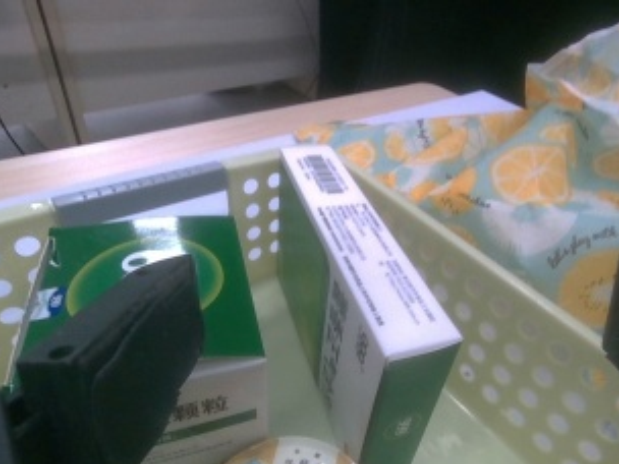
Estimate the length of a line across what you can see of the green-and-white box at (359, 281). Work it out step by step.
Physical size ≈ 15.1 cm
Edge pixels: (309, 146), (419, 442)
Apparent size = √((419 - 309)² + (442 - 146)²) = 316 px
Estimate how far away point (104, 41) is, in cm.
126.5
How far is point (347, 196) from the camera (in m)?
0.204
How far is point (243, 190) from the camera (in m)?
0.243
